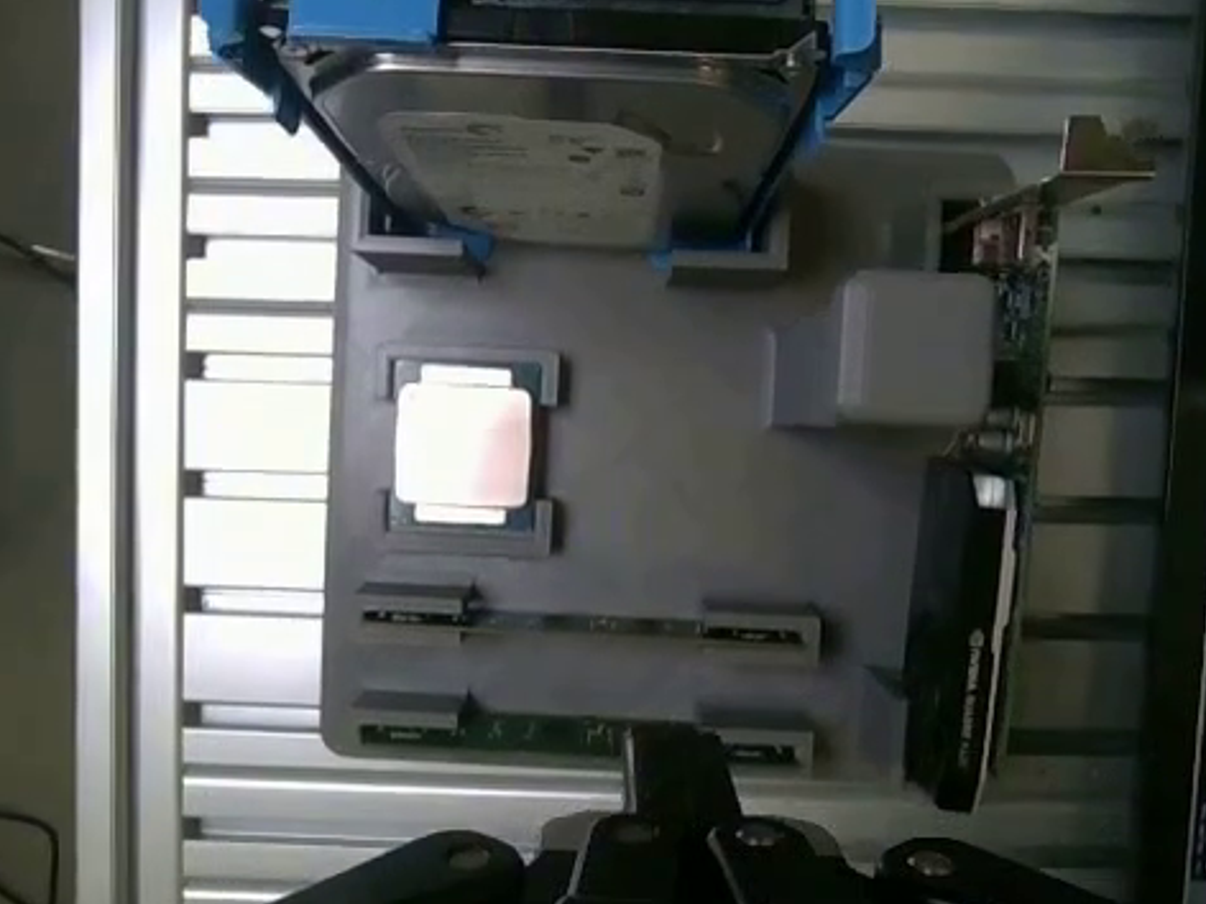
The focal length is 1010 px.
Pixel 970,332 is 14.9 centimeters above the table.
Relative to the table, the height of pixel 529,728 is 1.6 centimeters.
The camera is 33.9 centimeters above the table.
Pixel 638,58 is 15.8 centimeters above the table.
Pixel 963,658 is 8.1 centimeters above the table.
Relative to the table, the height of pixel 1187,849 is 1.9 centimeters.
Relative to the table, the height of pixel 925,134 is 0.0 centimeters.
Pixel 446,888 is 24.3 centimeters above the table.
